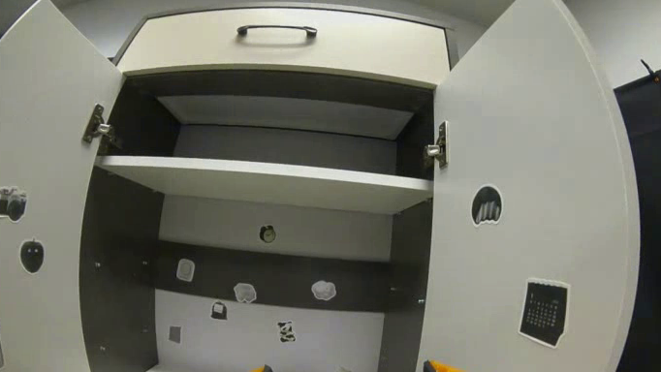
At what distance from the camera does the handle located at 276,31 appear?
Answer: approximately 38.0cm
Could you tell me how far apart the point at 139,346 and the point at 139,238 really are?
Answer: approximately 26.8cm
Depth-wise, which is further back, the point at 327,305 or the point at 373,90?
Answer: the point at 327,305
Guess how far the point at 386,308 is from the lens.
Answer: approximately 56.5cm
